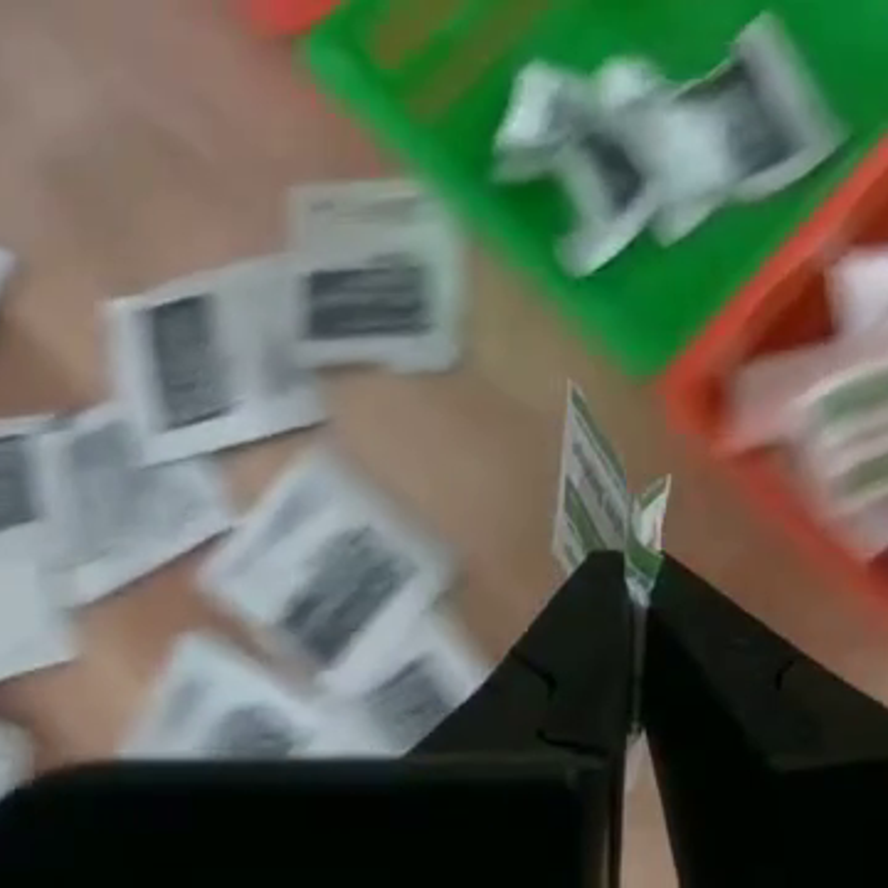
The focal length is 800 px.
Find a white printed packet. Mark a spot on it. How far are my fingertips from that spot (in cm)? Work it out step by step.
Where the fingertips would meet: at (639, 584), depth ≈ 10.9 cm
White printed packet: at (215, 390), depth ≈ 22.7 cm
Forward = object depth - fingertip depth = 22.7 - 10.9 = 11.8 cm
Right of the fingertips ≈ -10.9 cm
Down from the fingertips ≈ -3.5 cm
Distance = sqrt(forward^2 + right^2 + down^2) = sqrt(11.8^2 + (-10.9)^2 + (-3.5)^2) = 16.4 cm
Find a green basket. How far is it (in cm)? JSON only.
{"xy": [418, 60], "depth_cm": 20.3}
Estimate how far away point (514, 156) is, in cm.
21.4
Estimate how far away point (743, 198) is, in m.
0.220
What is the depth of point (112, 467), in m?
0.227
